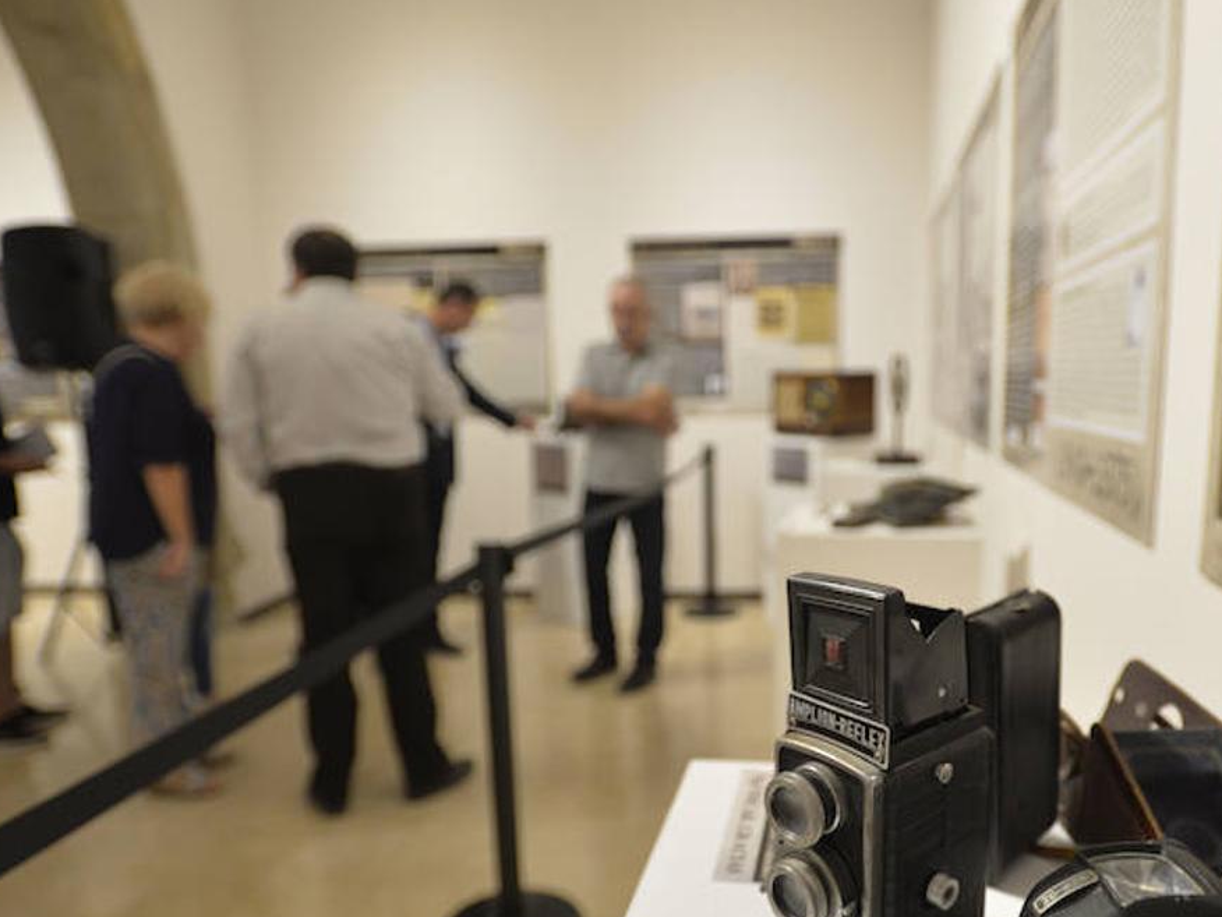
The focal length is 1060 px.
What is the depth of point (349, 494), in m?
3.061
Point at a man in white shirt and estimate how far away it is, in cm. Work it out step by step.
Location: (343, 489)
Opposite edges: (310, 229), (412, 794)
Apparent size = √((412 - 310)² + (794 - 229)²) = 574 px
True size ≈ 165.9 cm
Depth = focal length × true size / apparent size = 1060 × 165.9 / 574 = 306.4 cm
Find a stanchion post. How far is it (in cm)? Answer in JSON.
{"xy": [509, 910], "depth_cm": 255.3}
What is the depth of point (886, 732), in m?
1.095
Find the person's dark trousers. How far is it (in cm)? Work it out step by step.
Location: (352, 585)
Opposite edges: (343, 465), (412, 789)
Apparent size = √((412 - 343)² + (789 - 465)²) = 331 px
True size ≈ 99.3 cm
Depth = focal length × true size / apparent size = 1060 × 99.3 / 331 = 318.0 cm
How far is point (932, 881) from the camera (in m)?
1.143
